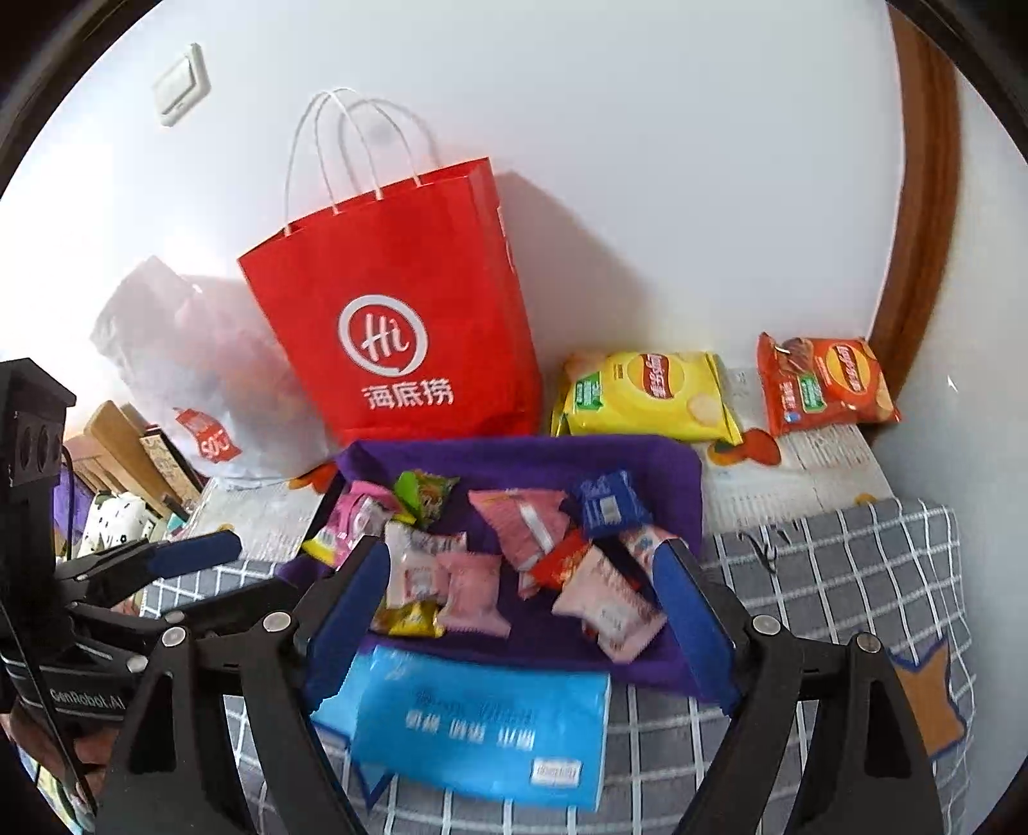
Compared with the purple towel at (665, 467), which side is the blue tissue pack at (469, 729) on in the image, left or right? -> left
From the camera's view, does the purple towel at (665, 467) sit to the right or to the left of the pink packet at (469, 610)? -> right
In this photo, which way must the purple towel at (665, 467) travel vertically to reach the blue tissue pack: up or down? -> down
